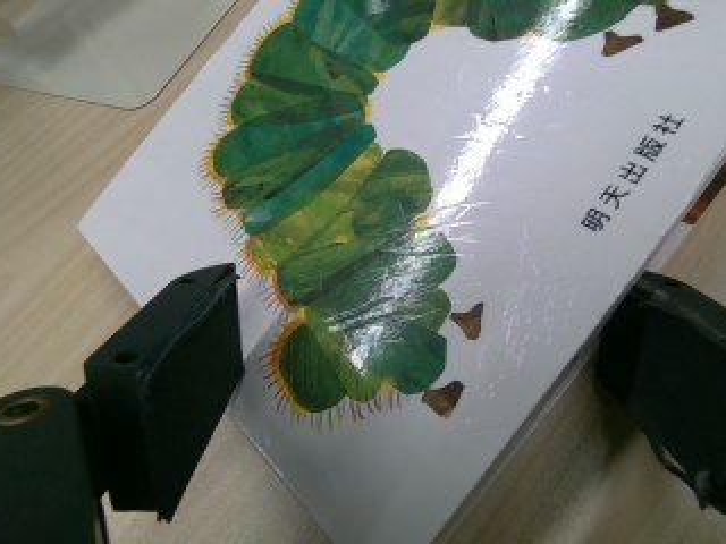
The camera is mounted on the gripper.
Give the depth of the book seen at [491, 171] relative to the camera. Measure in inches. Round it.
3

Which is nearer to us in this shot, the spot at pixel [516, 470] or the spot at pixel [89, 327]?
spot at pixel [516, 470]

Determine whether the spot at pixel [486, 477] or the spot at pixel [234, 483] is closer to the camera.
spot at pixel [486, 477]

What depth does the camera see the spot at pixel [425, 327] at (inches)? Round it.
3

What depth does the camera see the spot at pixel [577, 370] at (inches)? Round it.
4

From this vantage point, how far off is the spot at pixel [423, 128] (inches)? Round it.
4

What's the spatial distance between the spot at pixel [425, 327] and the book seen at [491, 171] (inches)? Round it.
1

